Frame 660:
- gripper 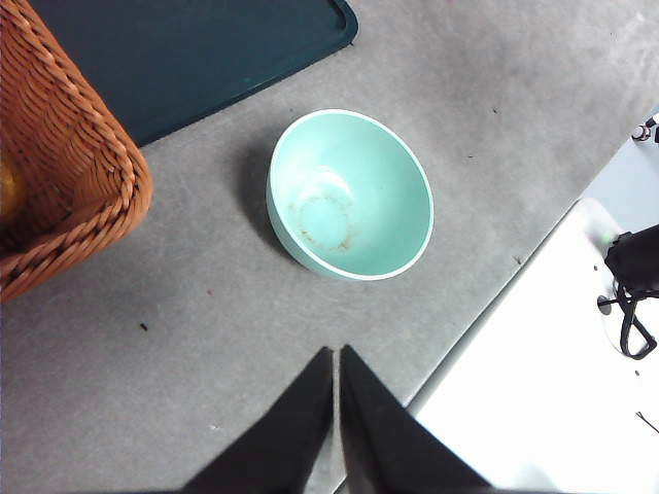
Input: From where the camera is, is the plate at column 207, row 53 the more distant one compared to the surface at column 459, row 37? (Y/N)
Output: N.
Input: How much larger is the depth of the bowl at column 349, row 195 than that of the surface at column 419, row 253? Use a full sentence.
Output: Relative to the surface at column 419, row 253, the bowl at column 349, row 195 is further back by 50 mm.
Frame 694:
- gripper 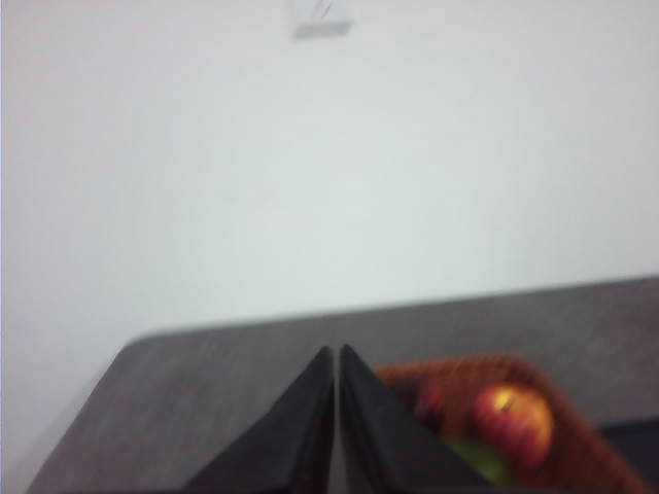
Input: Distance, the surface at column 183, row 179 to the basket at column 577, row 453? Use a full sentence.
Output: Between the surface at column 183, row 179 and the basket at column 577, row 453, the distance is 595 mm.
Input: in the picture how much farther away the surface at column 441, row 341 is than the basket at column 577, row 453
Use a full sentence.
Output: From the camera, the surface at column 441, row 341 is more distant than the basket at column 577, row 453 by 285 mm.
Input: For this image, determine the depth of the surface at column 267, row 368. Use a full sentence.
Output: Measured from the camera, the surface at column 267, row 368 is 653 mm away.
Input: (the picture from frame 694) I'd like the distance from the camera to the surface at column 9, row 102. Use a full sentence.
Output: Measured from the camera, the surface at column 9, row 102 is 636 mm away.
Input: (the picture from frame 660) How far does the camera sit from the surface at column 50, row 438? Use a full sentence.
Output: The scene depth at the surface at column 50, row 438 is 242 mm.
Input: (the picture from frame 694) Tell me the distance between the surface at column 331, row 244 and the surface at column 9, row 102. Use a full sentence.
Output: A straight line from the surface at column 331, row 244 to the surface at column 9, row 102 would be 492 mm long.
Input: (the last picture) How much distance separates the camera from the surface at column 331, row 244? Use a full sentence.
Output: The distance from the camera to the surface at column 331, row 244 is 763 mm.
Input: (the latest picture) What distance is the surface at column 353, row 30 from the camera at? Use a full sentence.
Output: The surface at column 353, row 30 appears at a camera distance of 670 mm.
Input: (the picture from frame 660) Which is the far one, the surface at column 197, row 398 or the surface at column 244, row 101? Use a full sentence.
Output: From the camera's viewpoint, the farther of the surface at column 197, row 398 and the surface at column 244, row 101 is the surface at column 244, row 101.
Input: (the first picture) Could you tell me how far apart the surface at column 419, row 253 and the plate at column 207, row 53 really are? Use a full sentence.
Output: The surface at column 419, row 253 and the plate at column 207, row 53 are 216 mm apart.
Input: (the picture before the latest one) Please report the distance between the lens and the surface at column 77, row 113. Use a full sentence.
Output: The scene depth at the surface at column 77, row 113 is 242 mm.
